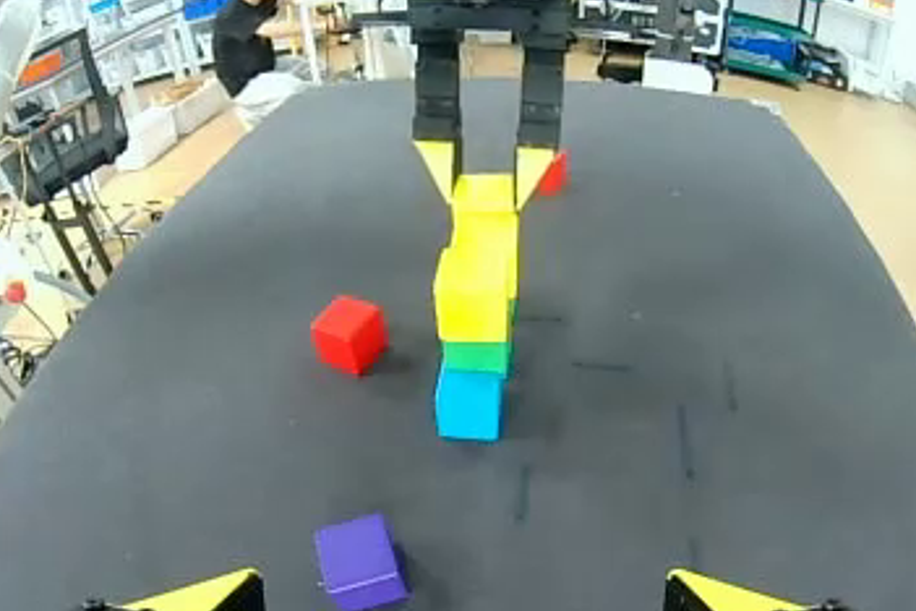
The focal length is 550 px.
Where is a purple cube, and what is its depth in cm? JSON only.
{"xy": [353, 549], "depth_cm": 21.2}
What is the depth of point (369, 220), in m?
0.432
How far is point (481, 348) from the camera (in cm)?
25.4
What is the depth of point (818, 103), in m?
2.791
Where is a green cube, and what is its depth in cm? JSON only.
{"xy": [486, 359], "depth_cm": 26.0}
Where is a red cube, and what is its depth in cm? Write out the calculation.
Pixel: (348, 338)
Edges: (329, 364), (370, 304)
Size in the image = √((370 - 329)² + (364 - 304)²) = 73 px
True size ≈ 4.3 cm
Distance from the camera = focal length × true size / size in the image = 550 × 4.3 / 73 = 32.4 cm
